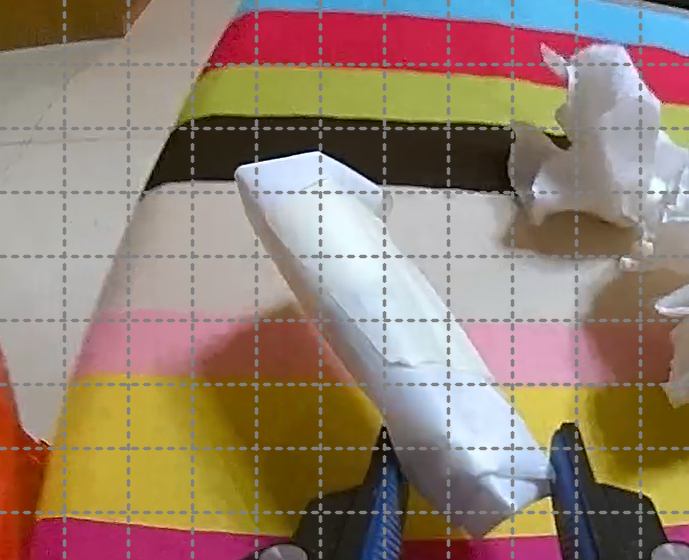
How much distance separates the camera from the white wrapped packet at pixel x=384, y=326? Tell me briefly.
It's roughly 110 mm from the lens.
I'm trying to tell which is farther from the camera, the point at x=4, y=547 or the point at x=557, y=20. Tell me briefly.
the point at x=557, y=20
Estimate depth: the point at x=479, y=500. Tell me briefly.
Roughly 94 mm.
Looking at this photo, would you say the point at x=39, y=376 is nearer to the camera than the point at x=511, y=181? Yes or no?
No.
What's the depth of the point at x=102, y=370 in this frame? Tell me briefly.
Estimated at 172 mm.
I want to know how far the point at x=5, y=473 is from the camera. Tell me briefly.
Roughly 154 mm from the viewpoint.
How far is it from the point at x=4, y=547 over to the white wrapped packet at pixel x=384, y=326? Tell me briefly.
About 123 mm.
